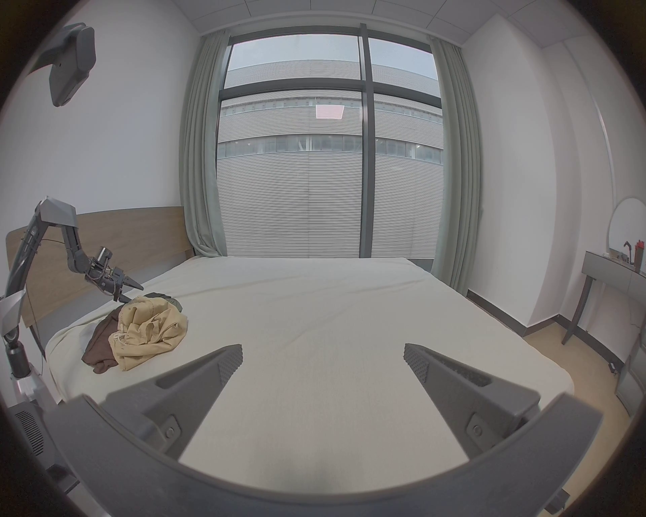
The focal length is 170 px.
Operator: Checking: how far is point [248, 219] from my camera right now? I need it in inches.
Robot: Roughly 58.9 in from the viewpoint.
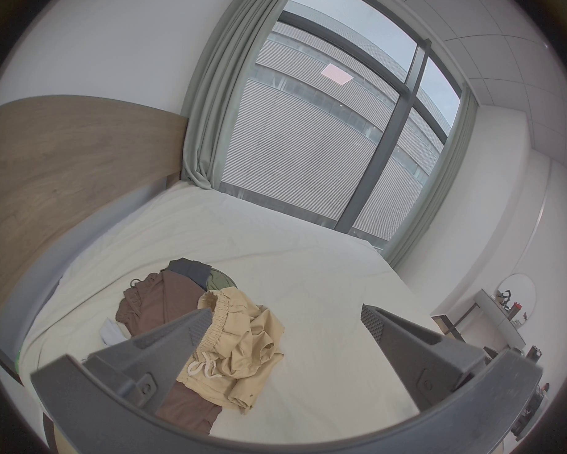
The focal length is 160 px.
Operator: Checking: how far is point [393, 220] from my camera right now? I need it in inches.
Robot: Roughly 66.3 in from the viewpoint.
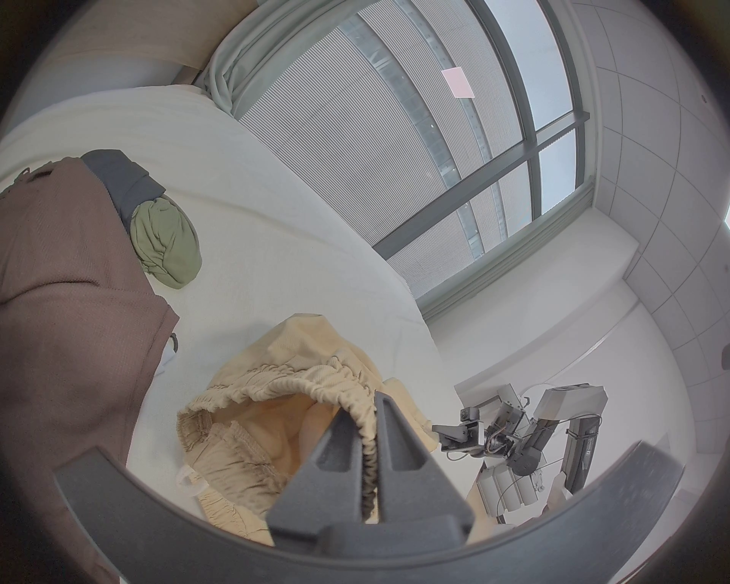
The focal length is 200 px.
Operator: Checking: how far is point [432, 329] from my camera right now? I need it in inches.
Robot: Roughly 85.0 in from the viewpoint.
